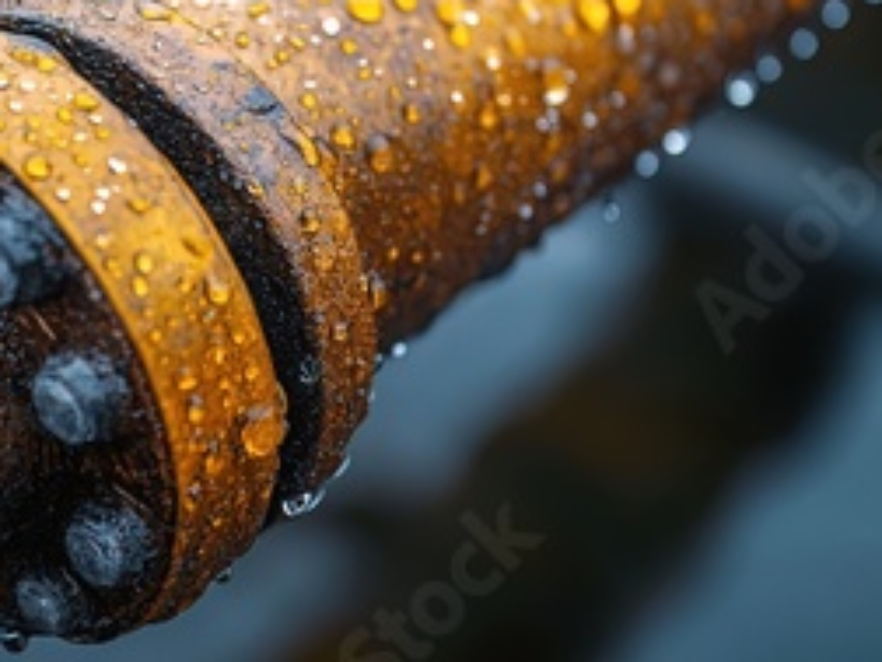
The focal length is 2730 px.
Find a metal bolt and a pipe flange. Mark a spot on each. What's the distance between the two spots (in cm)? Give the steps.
Metal bolt: pixel (12, 253), depth ≈ 64.4 cm
Pipe flange: pixel (43, 302), depth ≈ 65.7 cm
Difference across the image ≈ 1.4 cm
Depth difference = 65.7 − 64.4 = 1.3 cm
Distance = √(difference across the image² + depth difference²) = √(1.4² + 1.3²) = 1.9 cm
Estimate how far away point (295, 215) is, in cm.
67.9
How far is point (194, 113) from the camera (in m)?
0.68
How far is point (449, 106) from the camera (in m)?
0.74
